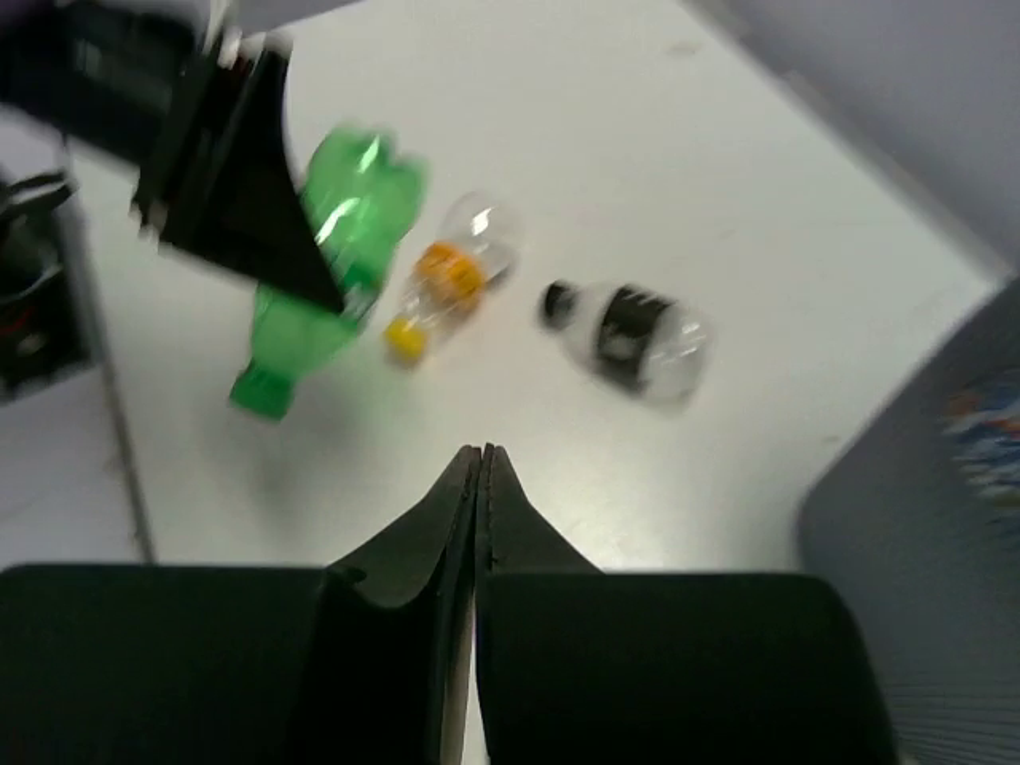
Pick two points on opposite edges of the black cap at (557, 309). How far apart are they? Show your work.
Physical size ≈ 3.8 cm
Edge pixels: (554, 327), (563, 282)
Size in the image = √((563 - 554)² + (327 - 282)²) = 46 px
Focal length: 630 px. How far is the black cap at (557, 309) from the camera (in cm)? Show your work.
Distance = focal length × physical size / size in the image = 630 × 3.8 / 46 = 52.0 cm
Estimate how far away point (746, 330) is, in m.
0.53
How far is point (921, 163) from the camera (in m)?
0.57
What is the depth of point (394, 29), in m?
0.74
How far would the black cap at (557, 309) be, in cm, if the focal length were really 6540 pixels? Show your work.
Distance = focal length × physical size / size in the image = 6540 × 3.8 / 46 = 540.3 cm
